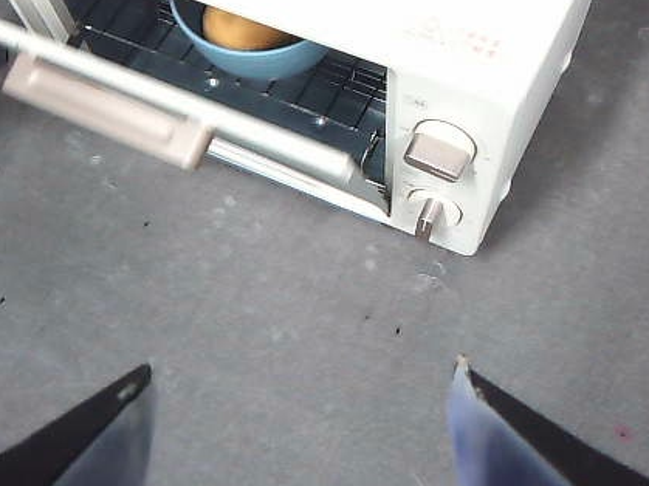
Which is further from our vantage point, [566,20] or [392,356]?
[392,356]

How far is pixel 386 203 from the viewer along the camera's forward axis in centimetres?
49.1

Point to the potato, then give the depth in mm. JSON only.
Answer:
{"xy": [243, 30], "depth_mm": 402}

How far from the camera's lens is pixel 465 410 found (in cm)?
11.9

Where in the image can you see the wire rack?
(336, 88)

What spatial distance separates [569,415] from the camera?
18.38 inches

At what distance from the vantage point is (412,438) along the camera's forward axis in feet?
1.526

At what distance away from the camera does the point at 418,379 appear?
483 mm

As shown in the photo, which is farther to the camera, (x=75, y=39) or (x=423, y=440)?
(x=75, y=39)

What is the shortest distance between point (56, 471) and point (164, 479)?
1.325 ft

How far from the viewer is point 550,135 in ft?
1.852

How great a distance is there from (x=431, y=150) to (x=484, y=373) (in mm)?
182

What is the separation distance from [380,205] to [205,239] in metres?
0.143

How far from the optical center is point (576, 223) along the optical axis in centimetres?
52.9

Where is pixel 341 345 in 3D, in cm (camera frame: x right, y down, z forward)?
(1.2, 7.4, 49.7)

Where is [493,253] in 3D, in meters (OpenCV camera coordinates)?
(0.125, 0.008, 0.523)

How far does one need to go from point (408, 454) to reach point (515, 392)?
0.084 meters

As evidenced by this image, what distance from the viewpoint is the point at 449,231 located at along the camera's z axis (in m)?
0.468

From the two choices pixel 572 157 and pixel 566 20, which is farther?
pixel 572 157
